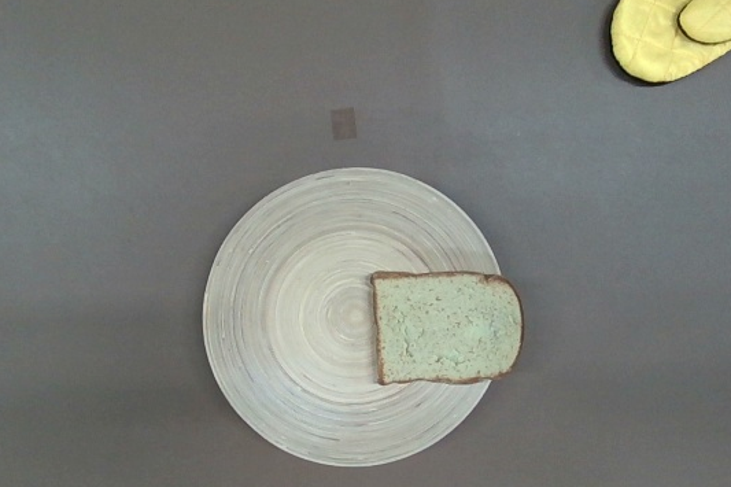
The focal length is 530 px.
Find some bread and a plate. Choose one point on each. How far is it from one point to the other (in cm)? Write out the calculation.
Bread: pixel (447, 327), depth ≈ 51.9 cm
Plate: pixel (288, 321), depth ≈ 55.5 cm
Difference in the image plane ≈ 15.8 cm
Depth difference = 55.5 - 51.9 = 3.6 cm
Distance = √(difference in the image plane² + depth difference²) = √(15.8² + 3.6²) = 16.2 cm
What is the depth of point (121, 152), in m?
0.539
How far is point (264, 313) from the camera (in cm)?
54.9
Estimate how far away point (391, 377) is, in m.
0.543
